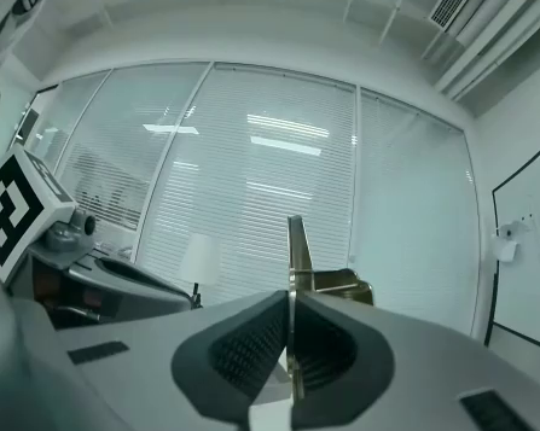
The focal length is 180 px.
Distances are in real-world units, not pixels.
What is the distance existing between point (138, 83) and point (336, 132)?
1.651 meters

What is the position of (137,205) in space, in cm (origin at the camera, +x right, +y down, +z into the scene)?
(-74.7, -3.9, 91.6)

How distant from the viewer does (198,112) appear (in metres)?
1.047

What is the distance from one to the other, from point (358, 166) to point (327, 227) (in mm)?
415

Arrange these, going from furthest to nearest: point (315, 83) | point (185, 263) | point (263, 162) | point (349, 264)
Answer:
point (315, 83) > point (263, 162) > point (349, 264) > point (185, 263)

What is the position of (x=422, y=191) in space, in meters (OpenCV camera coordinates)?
(0.959, -0.133, 0.921)

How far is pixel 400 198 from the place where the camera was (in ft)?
2.988

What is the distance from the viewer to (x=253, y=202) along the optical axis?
36.04 inches

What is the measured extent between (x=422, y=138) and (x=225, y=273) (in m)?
1.600

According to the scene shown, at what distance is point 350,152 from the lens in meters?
0.979

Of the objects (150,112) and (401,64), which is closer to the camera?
(150,112)

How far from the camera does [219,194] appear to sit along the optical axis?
92.5 cm

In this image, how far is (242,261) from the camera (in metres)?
0.854

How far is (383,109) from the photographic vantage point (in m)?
1.079

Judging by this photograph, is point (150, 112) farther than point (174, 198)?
Yes

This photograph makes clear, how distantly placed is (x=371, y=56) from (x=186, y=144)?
6.148 feet

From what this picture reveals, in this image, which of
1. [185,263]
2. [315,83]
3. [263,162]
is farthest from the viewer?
[315,83]

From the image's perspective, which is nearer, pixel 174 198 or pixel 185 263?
pixel 185 263

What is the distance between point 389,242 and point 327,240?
34.8 cm

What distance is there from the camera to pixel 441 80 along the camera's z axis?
987 millimetres

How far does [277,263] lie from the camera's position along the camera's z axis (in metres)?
0.850

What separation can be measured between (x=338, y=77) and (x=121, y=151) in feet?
5.409

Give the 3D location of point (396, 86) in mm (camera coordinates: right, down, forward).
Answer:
(1095, -1111, 1126)
